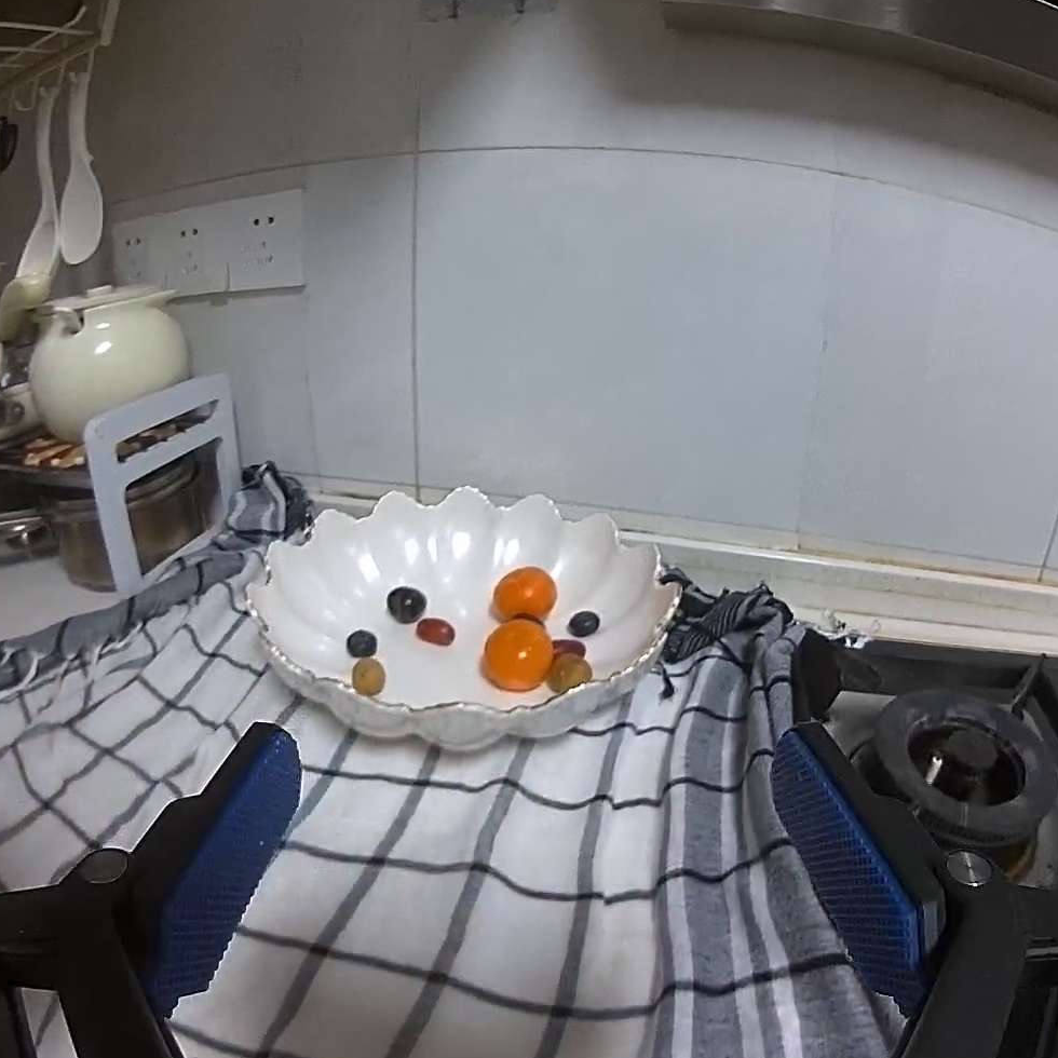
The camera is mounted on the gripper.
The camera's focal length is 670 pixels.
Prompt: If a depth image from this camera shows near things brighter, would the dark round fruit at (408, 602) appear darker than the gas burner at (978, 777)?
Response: yes

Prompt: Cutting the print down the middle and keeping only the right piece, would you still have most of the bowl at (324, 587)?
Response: no

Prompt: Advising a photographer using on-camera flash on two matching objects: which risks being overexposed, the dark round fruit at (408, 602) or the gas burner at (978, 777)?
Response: the gas burner

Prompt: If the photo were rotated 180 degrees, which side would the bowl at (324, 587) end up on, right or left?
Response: right

